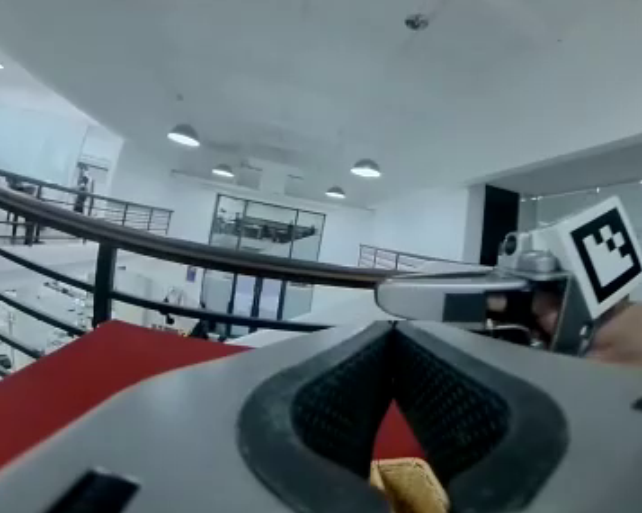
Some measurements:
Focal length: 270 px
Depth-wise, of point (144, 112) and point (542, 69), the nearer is point (542, 69).
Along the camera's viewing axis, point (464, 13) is 1.89 meters out.
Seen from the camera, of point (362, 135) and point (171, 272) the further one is point (171, 272).
